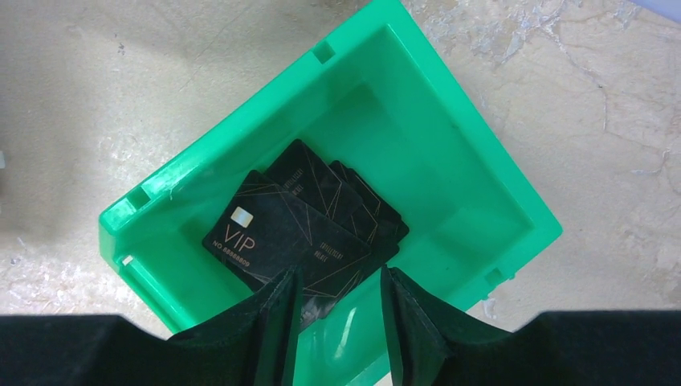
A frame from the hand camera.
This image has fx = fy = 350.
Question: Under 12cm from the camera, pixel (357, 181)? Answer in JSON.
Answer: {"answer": false}

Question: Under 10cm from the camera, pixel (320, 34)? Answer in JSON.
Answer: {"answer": false}

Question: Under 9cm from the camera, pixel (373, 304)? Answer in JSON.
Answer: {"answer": false}

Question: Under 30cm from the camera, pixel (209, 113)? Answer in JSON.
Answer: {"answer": true}

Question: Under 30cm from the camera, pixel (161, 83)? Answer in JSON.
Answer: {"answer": true}

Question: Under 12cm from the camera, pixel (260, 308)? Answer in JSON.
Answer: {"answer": true}

